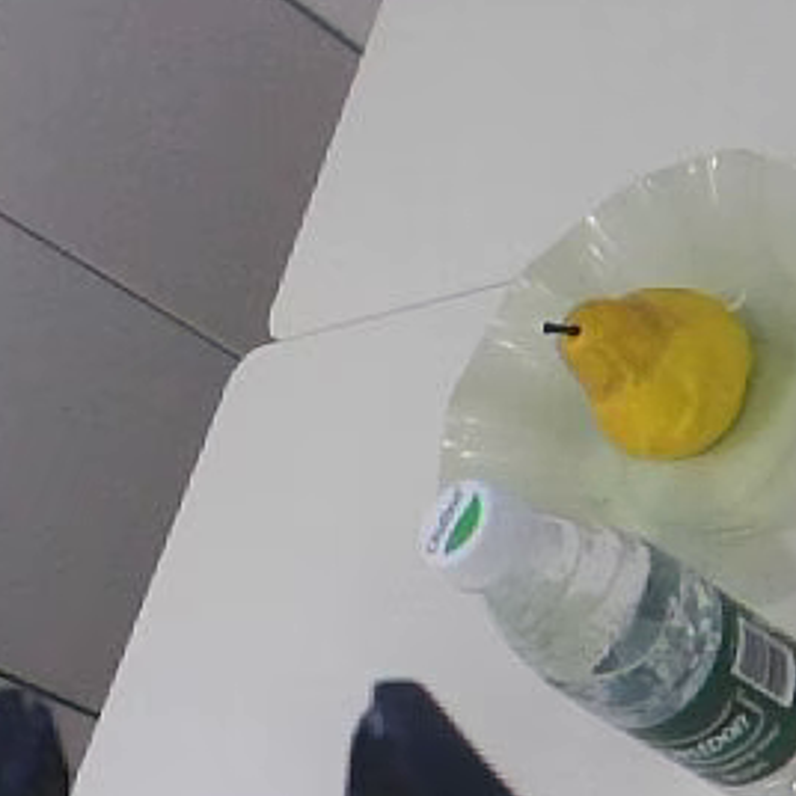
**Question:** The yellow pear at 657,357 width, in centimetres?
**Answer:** roughly 7.0cm

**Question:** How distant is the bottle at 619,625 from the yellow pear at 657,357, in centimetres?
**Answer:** roughly 17.7cm

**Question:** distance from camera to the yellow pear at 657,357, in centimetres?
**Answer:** roughly 60.0cm

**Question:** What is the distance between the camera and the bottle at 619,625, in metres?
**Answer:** roughly 0.458m

